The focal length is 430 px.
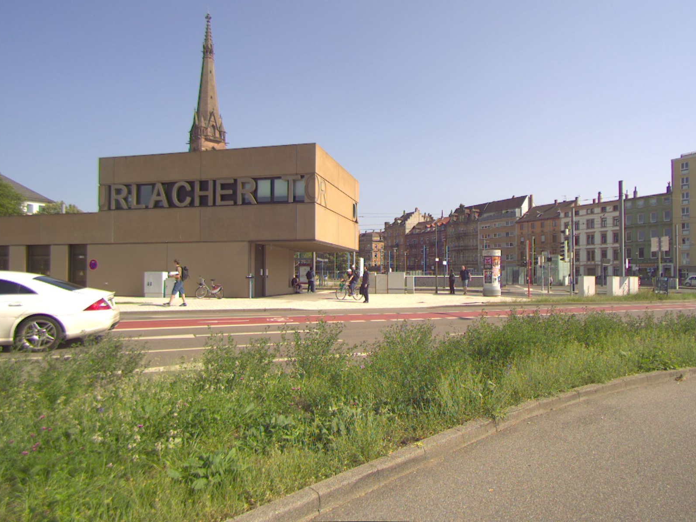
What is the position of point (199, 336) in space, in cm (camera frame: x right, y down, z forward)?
(-319, 155, 935)

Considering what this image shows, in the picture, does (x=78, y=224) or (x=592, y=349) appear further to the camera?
(x=78, y=224)

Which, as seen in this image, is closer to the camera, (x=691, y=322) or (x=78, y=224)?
(x=691, y=322)

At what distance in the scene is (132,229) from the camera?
944 inches

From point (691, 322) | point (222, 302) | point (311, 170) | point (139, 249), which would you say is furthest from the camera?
point (139, 249)

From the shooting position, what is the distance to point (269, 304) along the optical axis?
680 inches

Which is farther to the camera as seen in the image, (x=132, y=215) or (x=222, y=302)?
(x=132, y=215)

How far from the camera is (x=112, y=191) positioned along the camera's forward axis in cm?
2447

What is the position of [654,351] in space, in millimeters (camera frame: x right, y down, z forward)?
(4373, 1235, 5927)

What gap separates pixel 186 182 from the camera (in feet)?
76.6

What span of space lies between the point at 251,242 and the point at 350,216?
27.0 ft

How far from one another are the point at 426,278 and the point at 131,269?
36.4m

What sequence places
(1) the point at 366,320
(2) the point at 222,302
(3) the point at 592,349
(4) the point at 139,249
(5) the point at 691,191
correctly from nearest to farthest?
(3) the point at 592,349
(1) the point at 366,320
(2) the point at 222,302
(4) the point at 139,249
(5) the point at 691,191

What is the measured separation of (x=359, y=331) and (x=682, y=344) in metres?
6.51

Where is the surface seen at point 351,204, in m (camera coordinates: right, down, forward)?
(0.25, -3.72, 29.34)

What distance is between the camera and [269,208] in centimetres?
2193

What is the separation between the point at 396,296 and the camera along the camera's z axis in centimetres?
2477

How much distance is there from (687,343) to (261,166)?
762 inches

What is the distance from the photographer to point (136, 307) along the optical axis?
15429 millimetres

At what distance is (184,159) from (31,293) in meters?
16.7

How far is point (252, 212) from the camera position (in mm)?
22177

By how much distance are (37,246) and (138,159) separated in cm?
853

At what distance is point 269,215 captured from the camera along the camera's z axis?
2185 cm
